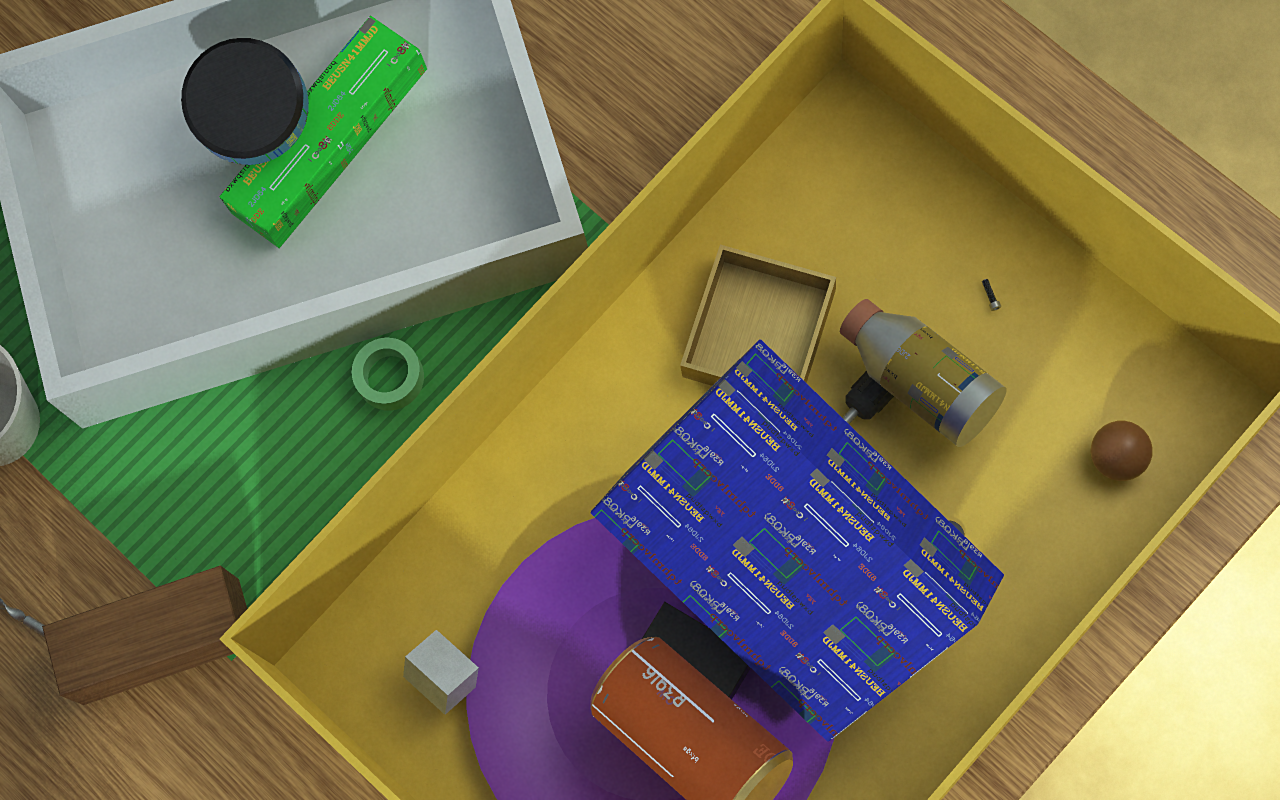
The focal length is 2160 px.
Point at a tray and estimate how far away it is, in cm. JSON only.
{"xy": [756, 312], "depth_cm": 151.4}
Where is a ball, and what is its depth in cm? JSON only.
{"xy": [1121, 450], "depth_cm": 143.2}
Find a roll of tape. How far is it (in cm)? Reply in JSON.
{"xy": [378, 353], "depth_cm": 151.8}
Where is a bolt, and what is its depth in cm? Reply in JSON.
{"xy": [991, 296], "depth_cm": 150.2}
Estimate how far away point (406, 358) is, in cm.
150.8
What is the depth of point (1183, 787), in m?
2.048
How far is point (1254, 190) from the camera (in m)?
2.200
